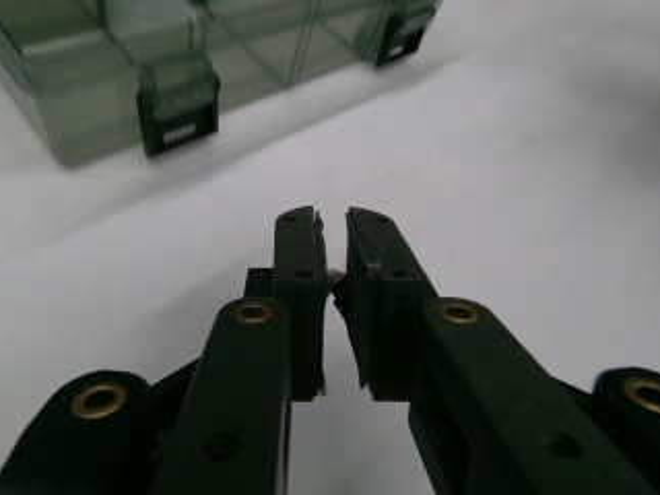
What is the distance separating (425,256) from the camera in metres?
0.16

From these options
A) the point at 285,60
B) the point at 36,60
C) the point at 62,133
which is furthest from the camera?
the point at 285,60

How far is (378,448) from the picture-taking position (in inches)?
4.71

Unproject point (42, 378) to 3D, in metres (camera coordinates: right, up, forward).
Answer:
(-0.071, -0.032, 0.106)

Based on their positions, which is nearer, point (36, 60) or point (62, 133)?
point (36, 60)

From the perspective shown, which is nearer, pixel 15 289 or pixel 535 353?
pixel 15 289

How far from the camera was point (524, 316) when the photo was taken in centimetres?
15.8

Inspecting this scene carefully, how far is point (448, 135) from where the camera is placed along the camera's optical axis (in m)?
0.20

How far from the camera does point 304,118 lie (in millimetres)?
183

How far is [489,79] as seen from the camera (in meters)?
0.24

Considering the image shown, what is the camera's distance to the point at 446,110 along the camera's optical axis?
0.21 m

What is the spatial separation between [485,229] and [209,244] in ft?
0.34

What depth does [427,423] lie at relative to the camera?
0.07m

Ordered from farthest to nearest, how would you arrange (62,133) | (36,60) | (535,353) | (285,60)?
(285,60)
(535,353)
(62,133)
(36,60)

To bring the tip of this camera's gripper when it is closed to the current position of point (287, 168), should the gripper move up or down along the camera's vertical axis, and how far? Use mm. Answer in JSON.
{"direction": "up", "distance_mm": 31}

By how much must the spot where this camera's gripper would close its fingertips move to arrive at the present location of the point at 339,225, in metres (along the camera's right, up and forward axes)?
(0.000, 0.010, 0.045)

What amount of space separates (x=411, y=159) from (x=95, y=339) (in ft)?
0.44

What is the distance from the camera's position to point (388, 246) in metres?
0.08

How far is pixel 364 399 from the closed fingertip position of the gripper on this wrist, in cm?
4.3

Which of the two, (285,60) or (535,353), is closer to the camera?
(535,353)

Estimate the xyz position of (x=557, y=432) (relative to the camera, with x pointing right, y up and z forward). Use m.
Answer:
(0.026, -0.021, 0.053)

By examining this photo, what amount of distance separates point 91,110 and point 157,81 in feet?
0.07

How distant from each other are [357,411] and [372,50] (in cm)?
16.1

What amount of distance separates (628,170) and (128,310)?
0.23 meters

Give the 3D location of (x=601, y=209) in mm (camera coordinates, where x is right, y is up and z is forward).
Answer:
(119, 17, 203)

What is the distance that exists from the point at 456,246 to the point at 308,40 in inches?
3.79

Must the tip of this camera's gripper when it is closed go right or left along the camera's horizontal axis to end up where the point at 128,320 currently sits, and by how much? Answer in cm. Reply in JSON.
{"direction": "left", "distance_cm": 5.8}
